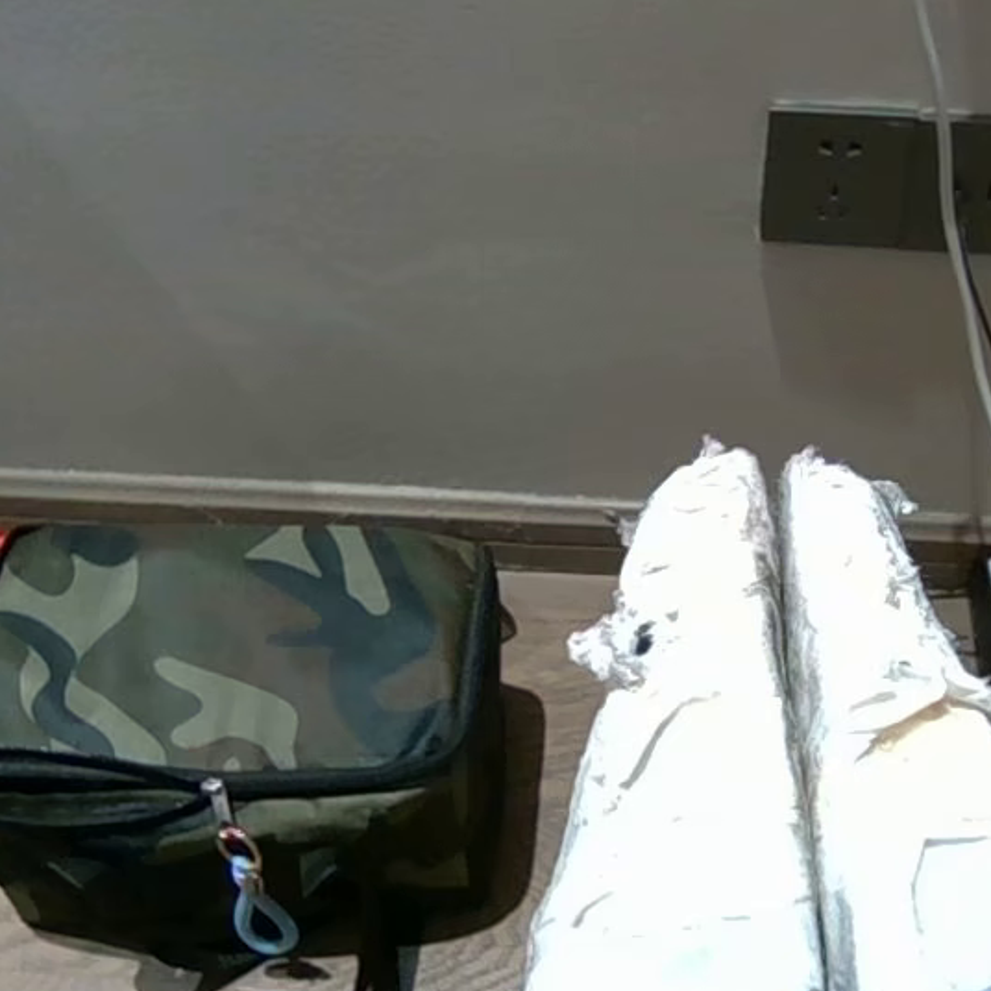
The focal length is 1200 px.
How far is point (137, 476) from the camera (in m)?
0.966
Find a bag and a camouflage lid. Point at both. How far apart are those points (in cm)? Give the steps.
Bag: pixel (206, 742), depth: about 67.9 cm
Camouflage lid: pixel (165, 646), depth: about 71.6 cm
Gap in the image plane: about 6.5 cm
Depth gap = 71.6 - 67.9 = 3.7 cm
Straight-line distance = sqrt(gap in the image plane^2 + depth gap^2) = sqrt(6.5^2 + 3.7^2) = 7.5 cm
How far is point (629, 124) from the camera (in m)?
0.715
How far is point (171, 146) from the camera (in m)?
0.743
